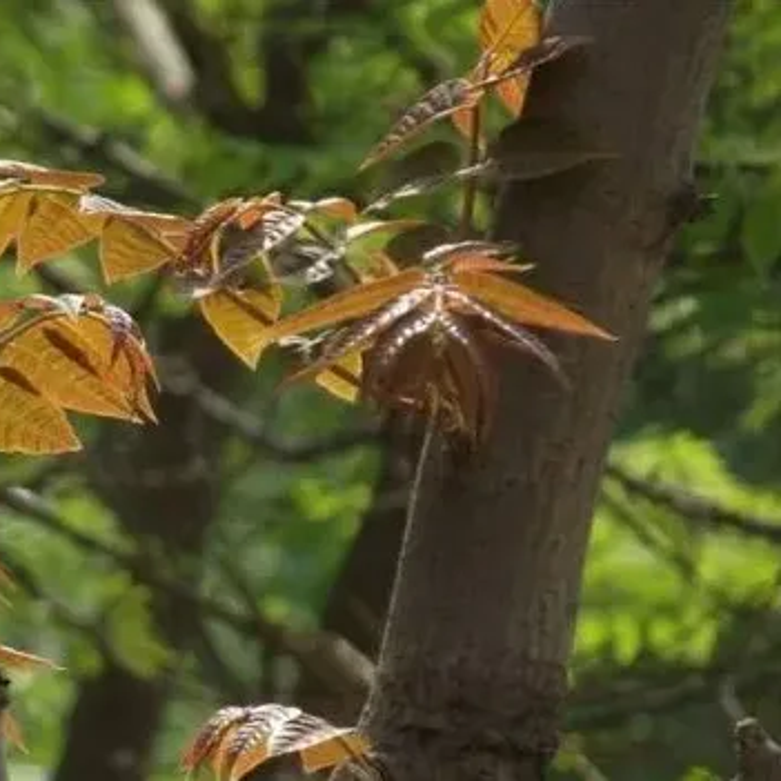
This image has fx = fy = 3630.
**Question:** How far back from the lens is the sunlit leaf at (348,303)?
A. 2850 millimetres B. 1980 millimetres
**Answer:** B

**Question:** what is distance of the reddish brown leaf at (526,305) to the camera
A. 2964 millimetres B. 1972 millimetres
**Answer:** B

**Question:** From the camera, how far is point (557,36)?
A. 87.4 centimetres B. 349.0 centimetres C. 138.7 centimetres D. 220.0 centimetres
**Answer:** D

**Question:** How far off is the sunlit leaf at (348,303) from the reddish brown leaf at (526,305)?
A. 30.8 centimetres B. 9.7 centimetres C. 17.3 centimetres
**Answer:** B

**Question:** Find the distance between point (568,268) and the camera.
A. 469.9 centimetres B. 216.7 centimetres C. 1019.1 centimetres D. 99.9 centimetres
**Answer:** B

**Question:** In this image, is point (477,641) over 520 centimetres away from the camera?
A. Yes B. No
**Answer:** B

